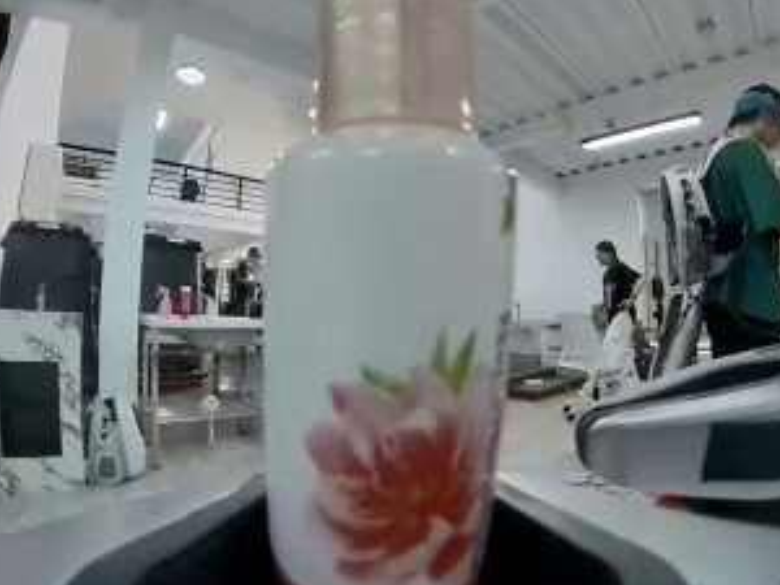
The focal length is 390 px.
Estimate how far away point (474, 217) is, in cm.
6.0
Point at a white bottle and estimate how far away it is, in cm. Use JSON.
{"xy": [383, 425], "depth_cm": 5.9}
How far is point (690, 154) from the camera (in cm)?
400.8
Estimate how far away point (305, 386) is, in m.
0.062
